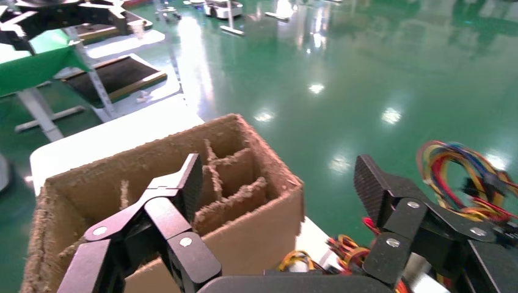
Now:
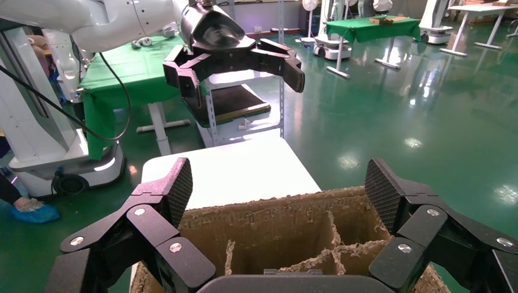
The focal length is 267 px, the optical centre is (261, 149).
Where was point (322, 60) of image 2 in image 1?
[215, 20]
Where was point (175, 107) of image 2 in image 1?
[60, 94]
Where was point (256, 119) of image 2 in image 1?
[154, 90]
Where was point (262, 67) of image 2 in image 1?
[95, 19]
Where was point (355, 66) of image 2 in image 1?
[250, 22]
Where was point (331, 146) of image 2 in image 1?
[239, 103]
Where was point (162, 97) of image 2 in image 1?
[33, 82]
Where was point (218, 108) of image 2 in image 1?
[109, 85]
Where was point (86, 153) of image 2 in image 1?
out of view
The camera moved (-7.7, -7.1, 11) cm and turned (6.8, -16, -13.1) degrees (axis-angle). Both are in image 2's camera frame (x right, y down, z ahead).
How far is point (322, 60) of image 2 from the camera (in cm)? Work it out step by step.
Match in image 1: (215, 20)
Lens distortion: small
Corrected for the turn = (215, 20) rotated by (-6.8, 16, 13.1) degrees = (316, 58)
Shift in x = 316 − 322 = -6 px, too small to triangulate
Estimated depth ≈ 478.8 cm
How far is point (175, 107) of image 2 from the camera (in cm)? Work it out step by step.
Match in image 1: (60, 94)
Lens distortion: small
Corrected for the turn = (60, 94) rotated by (-6.8, 16, 13.1) degrees = (172, 102)
Shift in y = 102 − 107 = -5 px, too small to triangulate
Estimated depth ≈ 318.0 cm
